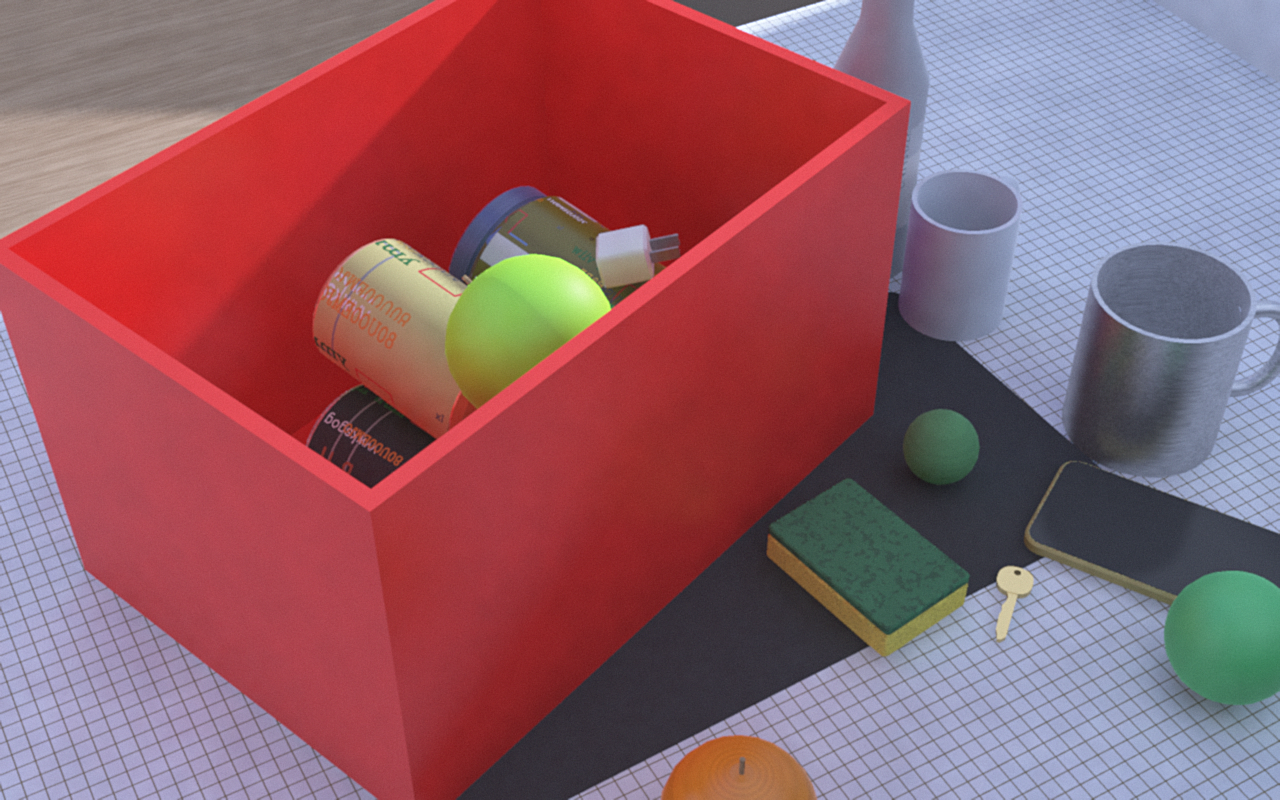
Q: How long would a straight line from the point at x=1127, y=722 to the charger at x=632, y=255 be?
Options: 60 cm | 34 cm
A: 34 cm
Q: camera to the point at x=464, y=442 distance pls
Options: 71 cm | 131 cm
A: 71 cm
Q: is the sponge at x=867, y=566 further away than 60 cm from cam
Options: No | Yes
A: Yes
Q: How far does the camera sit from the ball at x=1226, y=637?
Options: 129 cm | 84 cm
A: 84 cm
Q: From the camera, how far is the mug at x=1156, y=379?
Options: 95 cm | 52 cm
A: 95 cm
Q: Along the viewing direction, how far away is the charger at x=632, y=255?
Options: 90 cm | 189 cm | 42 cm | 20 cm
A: 90 cm
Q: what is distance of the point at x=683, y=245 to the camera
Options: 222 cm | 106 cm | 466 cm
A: 106 cm
